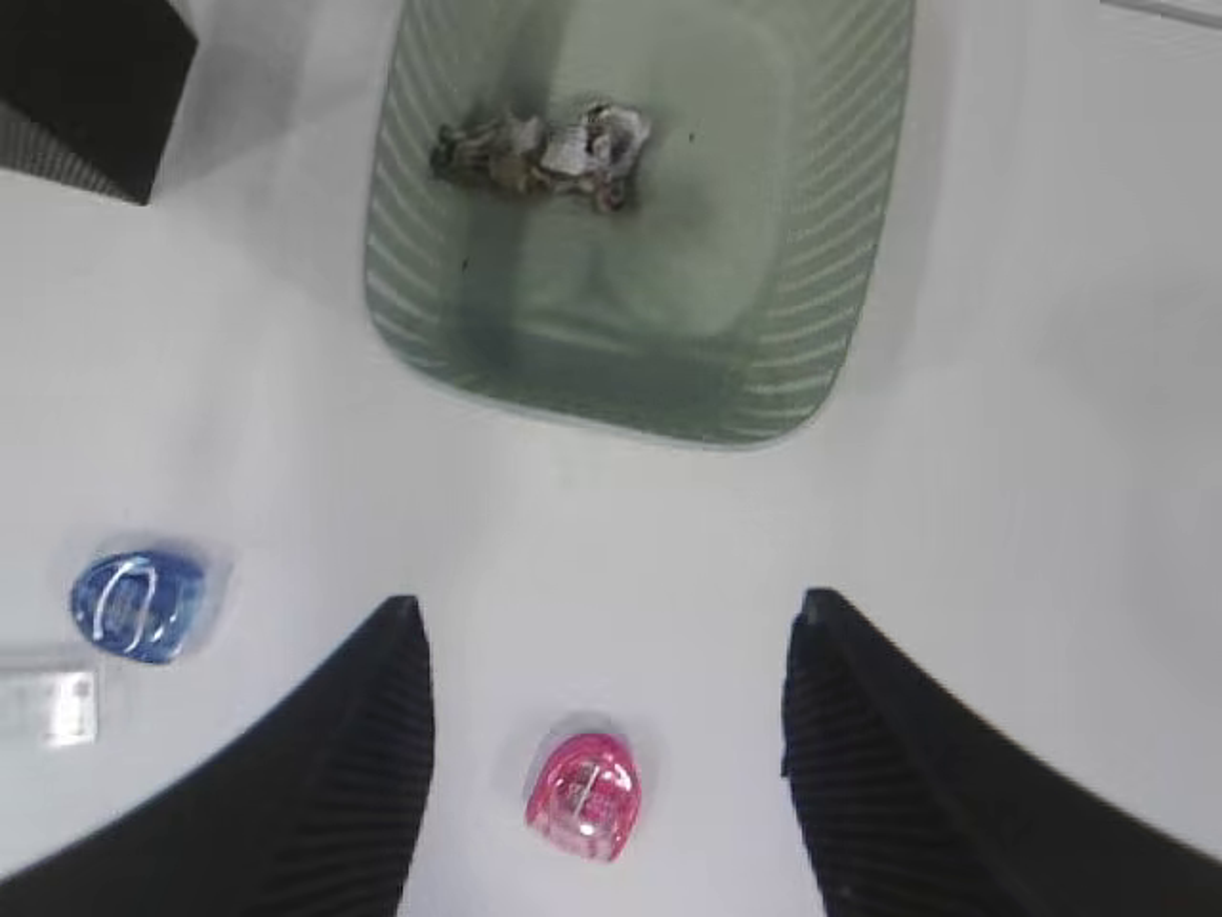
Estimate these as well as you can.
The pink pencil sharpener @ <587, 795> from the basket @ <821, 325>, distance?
Just about 7.3 inches.
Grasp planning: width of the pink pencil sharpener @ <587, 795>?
Around 1.6 inches, I'd say.
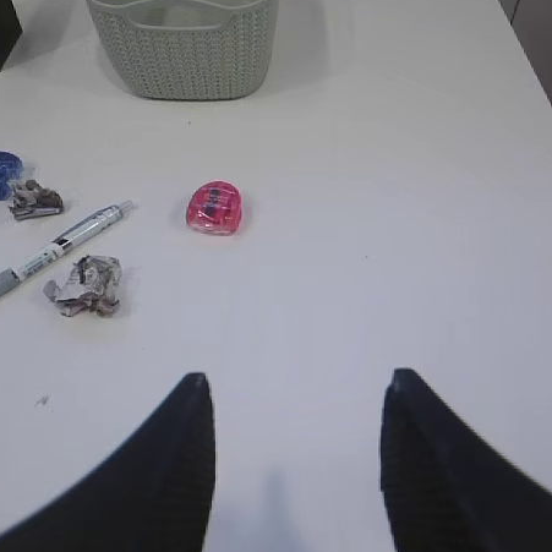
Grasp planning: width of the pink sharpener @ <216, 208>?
Around 1.6 inches, I'd say.
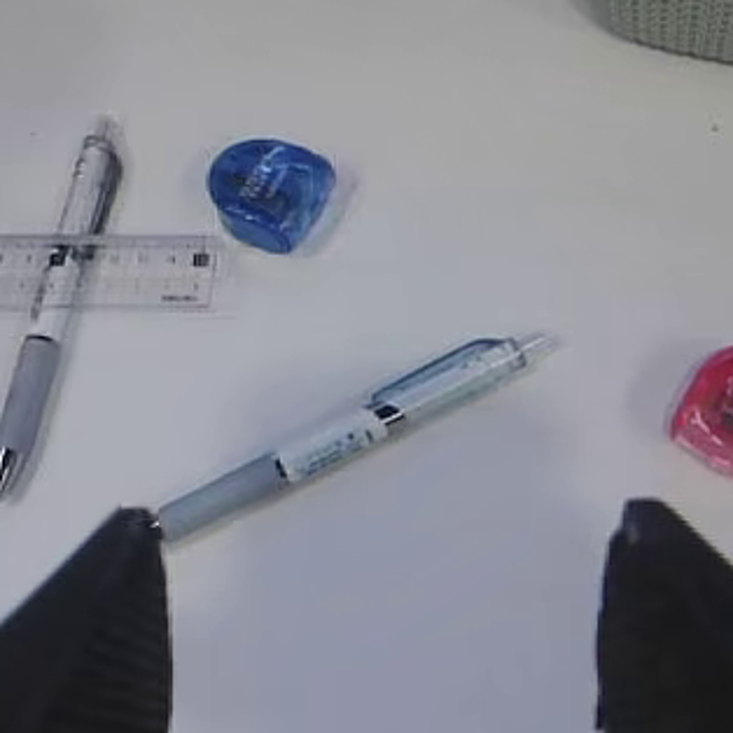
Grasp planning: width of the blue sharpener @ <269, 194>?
Around 1.7 inches, I'd say.
